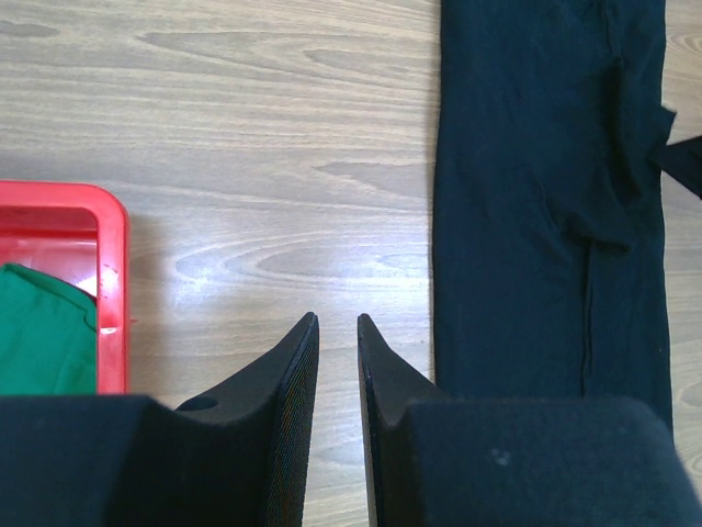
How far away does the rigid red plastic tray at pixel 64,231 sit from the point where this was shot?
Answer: Roughly 10.7 in.
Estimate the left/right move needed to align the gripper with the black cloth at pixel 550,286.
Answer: 7.2 in to the right.
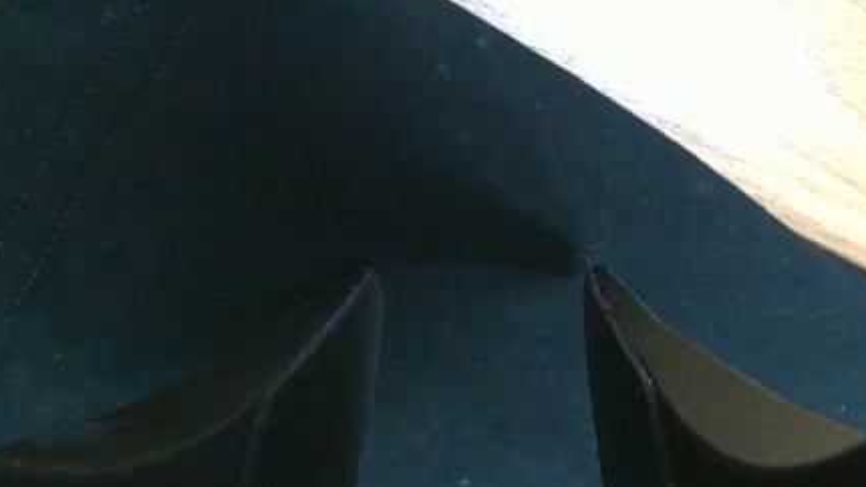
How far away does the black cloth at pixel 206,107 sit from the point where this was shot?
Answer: Roughly 5.1 in.
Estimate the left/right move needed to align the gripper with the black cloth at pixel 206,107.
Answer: 1.7 in to the left.
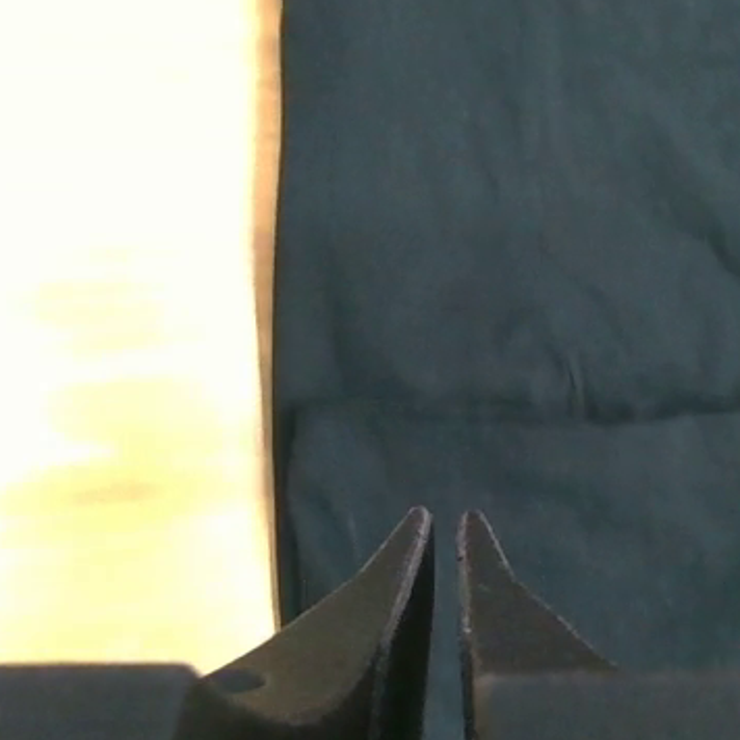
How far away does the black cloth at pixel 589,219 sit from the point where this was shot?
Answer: Roughly 11.6 in.
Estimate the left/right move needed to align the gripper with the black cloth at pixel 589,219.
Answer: 1.8 in to the right.
